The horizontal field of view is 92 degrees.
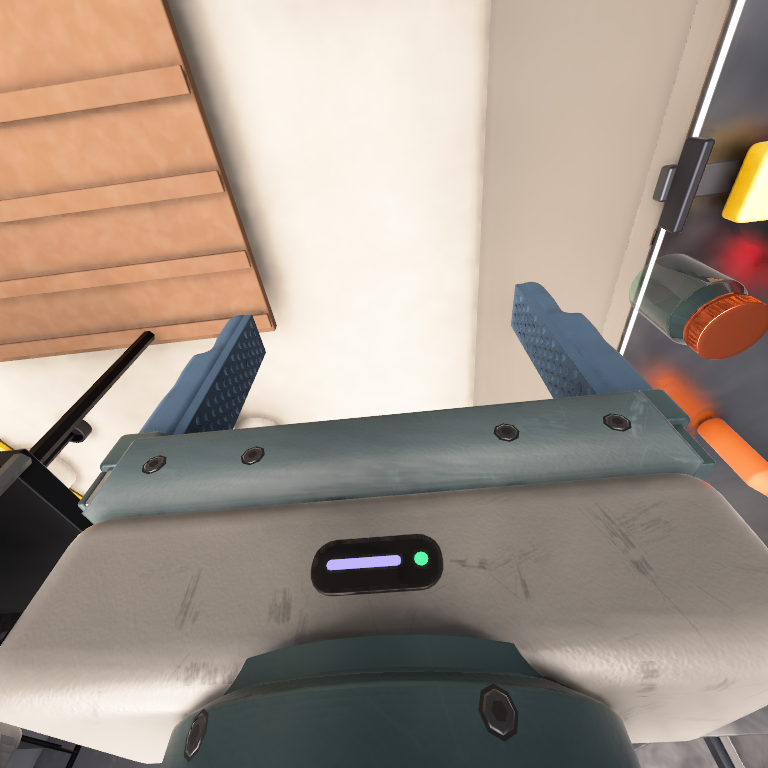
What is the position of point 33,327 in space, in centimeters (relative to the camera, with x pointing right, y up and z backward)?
(-114.1, 18.4, -120.0)

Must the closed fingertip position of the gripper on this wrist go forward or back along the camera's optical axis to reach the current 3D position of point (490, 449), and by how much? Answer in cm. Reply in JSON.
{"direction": "back", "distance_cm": 9.3}

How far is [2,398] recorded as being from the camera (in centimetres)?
158.1

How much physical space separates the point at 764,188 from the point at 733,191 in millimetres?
22

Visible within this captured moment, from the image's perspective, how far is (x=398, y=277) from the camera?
127.8 centimetres

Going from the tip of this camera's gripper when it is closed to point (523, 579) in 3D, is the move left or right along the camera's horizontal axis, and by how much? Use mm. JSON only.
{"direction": "right", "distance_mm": 19}

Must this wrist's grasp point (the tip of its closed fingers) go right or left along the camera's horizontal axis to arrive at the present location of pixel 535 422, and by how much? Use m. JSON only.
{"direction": "right", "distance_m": 0.030}

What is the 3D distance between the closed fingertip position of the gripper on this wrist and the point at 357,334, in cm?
126.9

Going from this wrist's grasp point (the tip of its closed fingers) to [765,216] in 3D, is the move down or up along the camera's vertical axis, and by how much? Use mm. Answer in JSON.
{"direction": "up", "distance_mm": 118}

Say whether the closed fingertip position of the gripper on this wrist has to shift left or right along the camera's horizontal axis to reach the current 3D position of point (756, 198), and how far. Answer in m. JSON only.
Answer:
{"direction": "right", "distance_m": 0.316}

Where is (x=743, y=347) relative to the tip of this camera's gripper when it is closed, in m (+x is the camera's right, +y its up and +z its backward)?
(0.323, 0.005, -0.169)

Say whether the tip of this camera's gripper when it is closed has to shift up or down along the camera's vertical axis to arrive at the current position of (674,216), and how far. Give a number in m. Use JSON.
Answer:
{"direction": "up", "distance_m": 0.127}

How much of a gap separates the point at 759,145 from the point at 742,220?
0.057 metres

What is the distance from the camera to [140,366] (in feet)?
4.890

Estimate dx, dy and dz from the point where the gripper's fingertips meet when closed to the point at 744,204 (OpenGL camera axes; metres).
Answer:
(0.312, 0.127, -0.157)

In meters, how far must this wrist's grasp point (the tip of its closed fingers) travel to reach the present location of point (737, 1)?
0.379

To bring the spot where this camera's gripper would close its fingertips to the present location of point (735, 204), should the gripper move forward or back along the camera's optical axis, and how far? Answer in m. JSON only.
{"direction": "forward", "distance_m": 0.165}

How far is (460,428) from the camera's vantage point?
7.4cm

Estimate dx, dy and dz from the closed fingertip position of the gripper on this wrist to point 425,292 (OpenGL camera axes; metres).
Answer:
(0.148, 0.298, -1.153)
